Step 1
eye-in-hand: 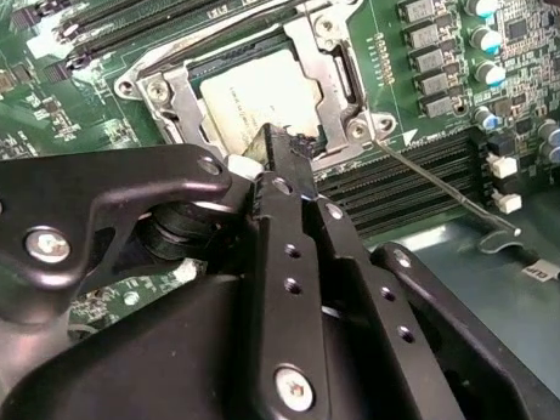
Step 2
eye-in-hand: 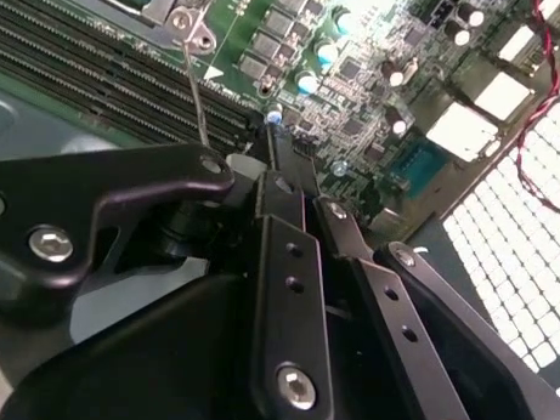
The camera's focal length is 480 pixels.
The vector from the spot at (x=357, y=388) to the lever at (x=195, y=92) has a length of 6.2 inches.
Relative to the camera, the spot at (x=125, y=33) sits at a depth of 7.5 inches.
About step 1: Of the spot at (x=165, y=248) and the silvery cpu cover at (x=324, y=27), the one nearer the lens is the spot at (x=165, y=248).
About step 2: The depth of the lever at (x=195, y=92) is 8.1 inches.
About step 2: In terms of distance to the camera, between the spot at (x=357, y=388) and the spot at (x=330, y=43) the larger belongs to the spot at (x=330, y=43).
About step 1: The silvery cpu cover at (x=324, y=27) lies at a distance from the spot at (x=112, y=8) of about 3.1 inches.
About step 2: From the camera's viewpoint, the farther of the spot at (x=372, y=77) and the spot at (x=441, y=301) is the spot at (x=372, y=77).
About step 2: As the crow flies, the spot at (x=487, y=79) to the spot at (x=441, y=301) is 4.3 inches.
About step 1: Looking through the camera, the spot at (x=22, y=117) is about 7.5 inches away.
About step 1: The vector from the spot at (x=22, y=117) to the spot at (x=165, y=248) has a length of 5.0 inches.
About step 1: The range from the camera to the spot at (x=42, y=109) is 7.5 inches.
